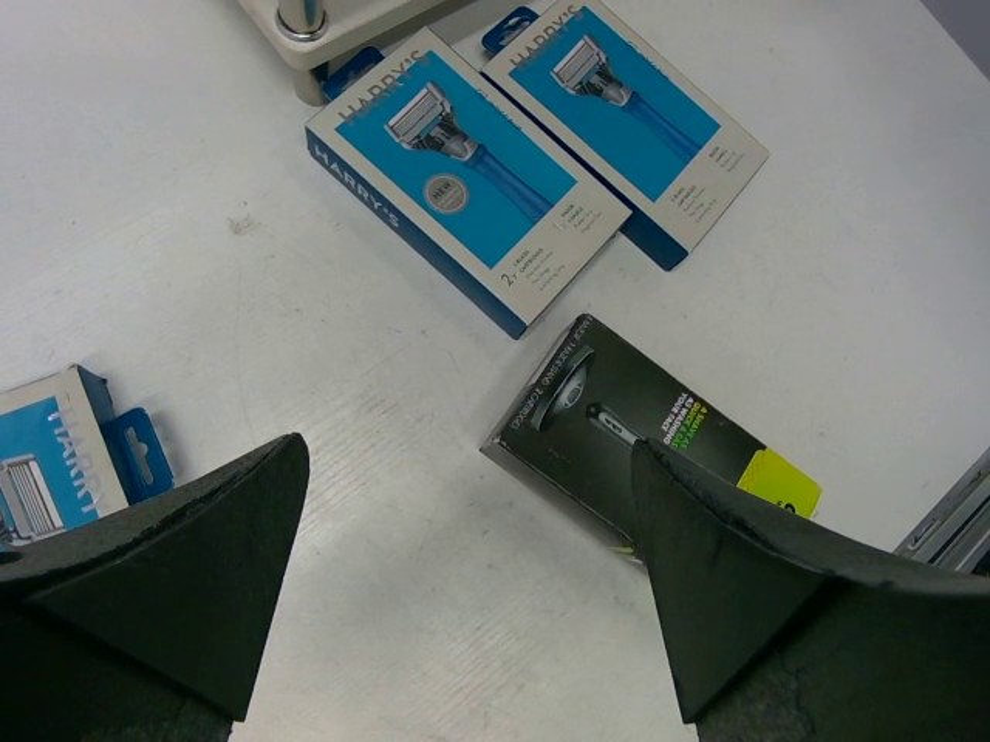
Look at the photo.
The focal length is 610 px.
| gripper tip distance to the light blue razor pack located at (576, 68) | 0.365 m |
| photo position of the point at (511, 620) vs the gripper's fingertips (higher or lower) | lower |
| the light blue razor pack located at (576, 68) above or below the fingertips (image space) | above |
